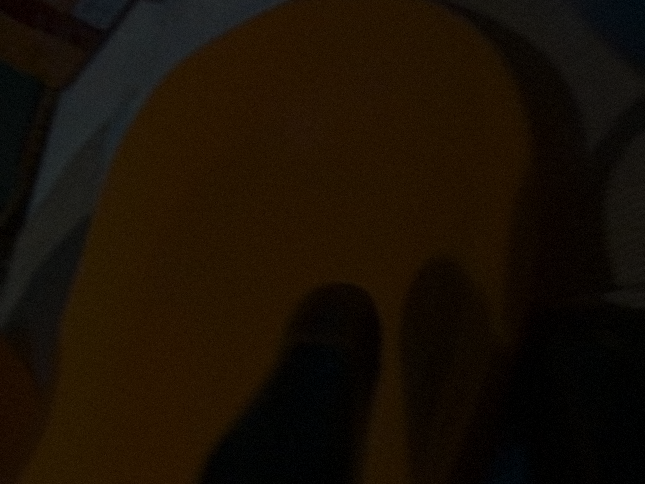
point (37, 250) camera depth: 15.0 inches
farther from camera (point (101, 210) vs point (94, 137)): Point (94, 137)
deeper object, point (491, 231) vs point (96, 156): Point (96, 156)
